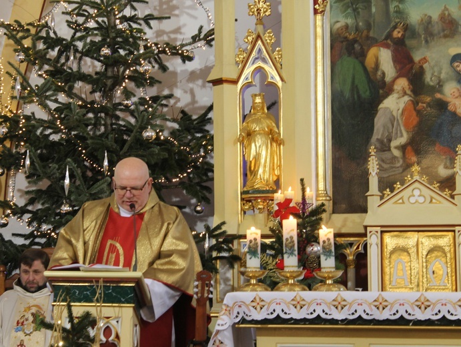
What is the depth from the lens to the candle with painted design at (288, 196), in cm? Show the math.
Edge pixels: (290, 186), (290, 205)
True span across the line of sight ~ 16.7 cm
Apparent span = 205 - 186 = 19 px
Focal length ~ 1430 px
Distance from the camera = focal length * true span / apparent span = 1430 * 16.7 / 19 = 1256.9 cm
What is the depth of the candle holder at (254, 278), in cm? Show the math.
Edge pixels: (238, 289), (270, 289)
True span across the line of sight ~ 19.9 cm
Apparent span = 270 - 238 = 32 px
Distance from the camera = focal length * true span / apparent span = 1430 * 19.9 / 32 = 889.3 cm
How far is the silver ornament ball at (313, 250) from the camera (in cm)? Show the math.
Edge pixels: (305, 250), (320, 250)
True span across the line of sight ~ 11.3 cm
Apparent span = 320 - 305 = 15 px
Distance from the camera = focal length * true span / apparent span = 1430 * 11.3 / 15 = 1077.3 cm
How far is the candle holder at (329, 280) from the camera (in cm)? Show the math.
Edge pixels: (312, 289), (346, 289)
True span across the line of sight ~ 21.0 cm
Apparent span = 346 - 312 = 34 px
Distance from the camera = focal length * true span / apparent span = 1430 * 21.0 / 34 = 883.2 cm
